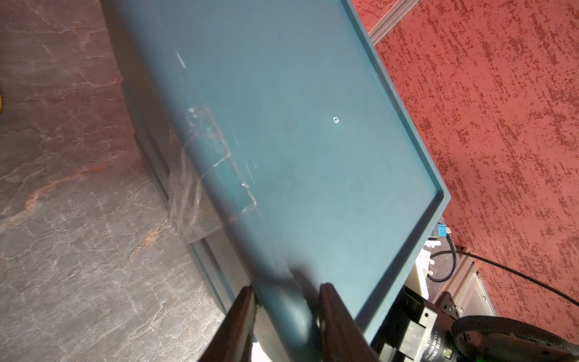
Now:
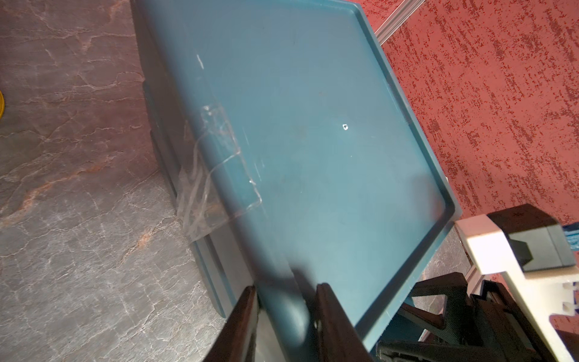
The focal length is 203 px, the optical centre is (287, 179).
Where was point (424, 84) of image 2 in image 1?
[416, 83]
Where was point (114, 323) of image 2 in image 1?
[123, 322]
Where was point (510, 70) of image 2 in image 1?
[498, 71]
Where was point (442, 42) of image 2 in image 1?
[434, 42]
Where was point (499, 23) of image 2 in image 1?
[488, 26]
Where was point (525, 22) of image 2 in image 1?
[512, 26]
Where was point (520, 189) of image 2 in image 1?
[505, 185]
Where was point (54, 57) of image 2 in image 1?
[51, 53]
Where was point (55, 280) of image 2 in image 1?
[62, 281]
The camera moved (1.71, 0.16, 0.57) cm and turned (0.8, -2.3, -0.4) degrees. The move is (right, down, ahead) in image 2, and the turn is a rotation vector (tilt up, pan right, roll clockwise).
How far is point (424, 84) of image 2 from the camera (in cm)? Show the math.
In image 1: (416, 83)
Lens distortion: small, but non-square pixels can throw off triangulation
Depth by eye ≈ 63.3 cm
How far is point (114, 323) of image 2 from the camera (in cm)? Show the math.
In image 1: (123, 322)
Lens distortion: small, but non-square pixels can throw off triangulation
Depth by eye ≈ 21.8 cm
